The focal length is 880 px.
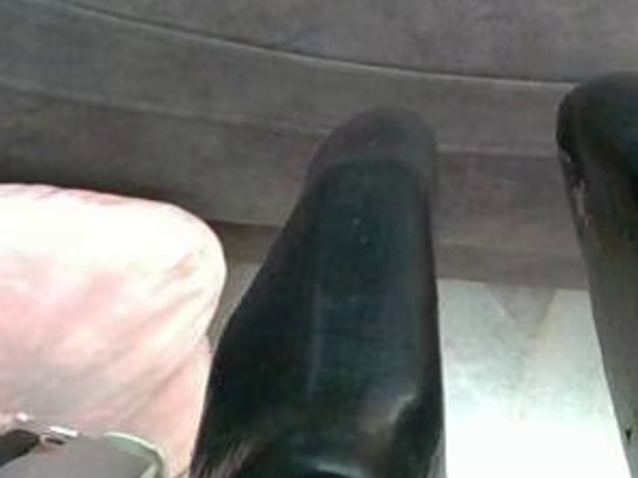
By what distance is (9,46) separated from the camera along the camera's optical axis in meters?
0.318

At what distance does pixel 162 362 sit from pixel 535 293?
0.393m

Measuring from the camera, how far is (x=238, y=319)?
2.64 inches

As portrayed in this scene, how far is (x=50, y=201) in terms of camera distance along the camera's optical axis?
0.363 meters

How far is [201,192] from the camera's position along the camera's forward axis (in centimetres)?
40.2

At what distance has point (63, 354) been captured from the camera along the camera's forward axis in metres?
0.378

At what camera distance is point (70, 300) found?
36.7cm

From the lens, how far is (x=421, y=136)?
8.4 centimetres

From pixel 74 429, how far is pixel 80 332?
0.166ft

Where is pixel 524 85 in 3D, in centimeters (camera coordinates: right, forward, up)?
(8.2, 33.9, 6.1)

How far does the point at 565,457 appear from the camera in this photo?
0.674 meters

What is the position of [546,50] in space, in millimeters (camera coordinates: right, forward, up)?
(89, 329, 73)

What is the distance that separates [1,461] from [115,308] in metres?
0.069

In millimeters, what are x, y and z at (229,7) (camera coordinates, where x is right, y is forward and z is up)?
(-32, 312, 83)

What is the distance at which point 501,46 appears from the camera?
327 millimetres
